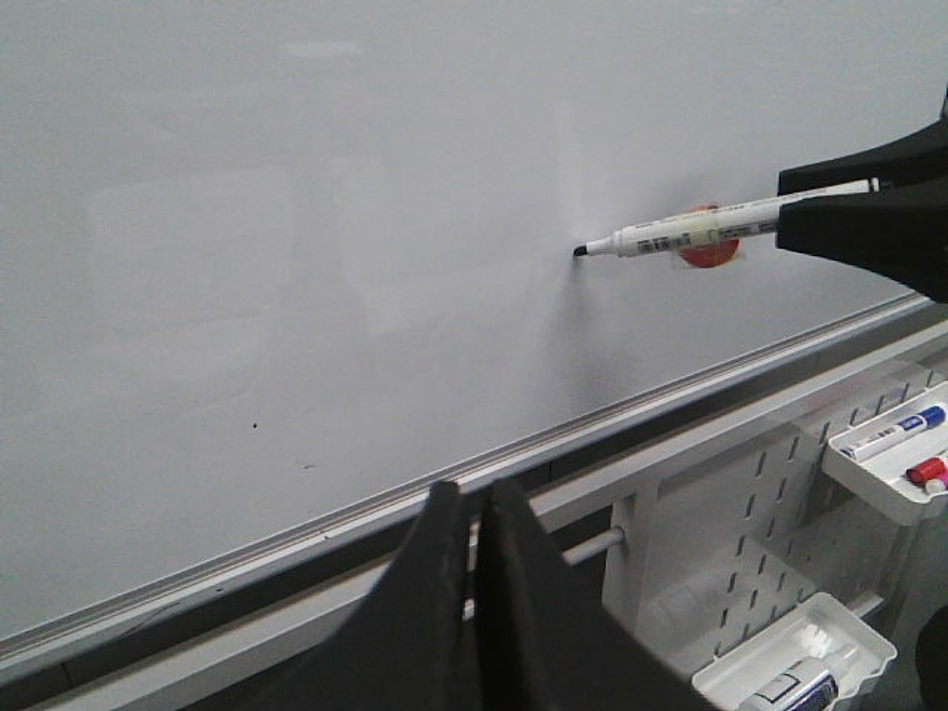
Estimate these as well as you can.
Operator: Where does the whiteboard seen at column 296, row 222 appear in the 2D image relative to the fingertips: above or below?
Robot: Above.
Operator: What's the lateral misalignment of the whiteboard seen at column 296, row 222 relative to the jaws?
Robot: Left: 6 centimeters.
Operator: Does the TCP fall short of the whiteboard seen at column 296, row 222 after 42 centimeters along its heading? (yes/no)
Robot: No.
